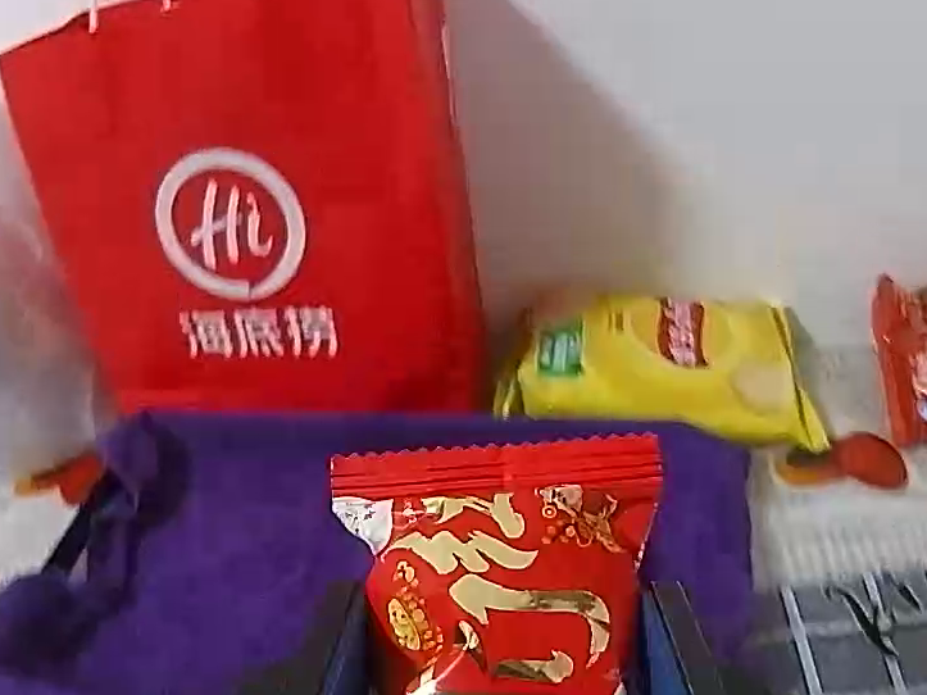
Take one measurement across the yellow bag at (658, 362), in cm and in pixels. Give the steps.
Actual span ~ 16.3 cm
Opposite edges: (524, 346), (799, 379)
Apparent span = sqrt((799 - 524)**2 + (379 - 346)**2) = 277 px
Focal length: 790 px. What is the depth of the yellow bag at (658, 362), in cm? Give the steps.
Distance = focal length * actual span / apparent span = 790 * 16.3 / 277 = 46.5 cm
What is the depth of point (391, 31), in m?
0.31
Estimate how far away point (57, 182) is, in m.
0.36
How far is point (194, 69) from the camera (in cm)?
32.5
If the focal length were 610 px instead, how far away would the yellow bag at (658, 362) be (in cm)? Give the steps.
Distance = focal length * actual span / apparent span = 610 * 16.3 / 277 = 35.9 cm
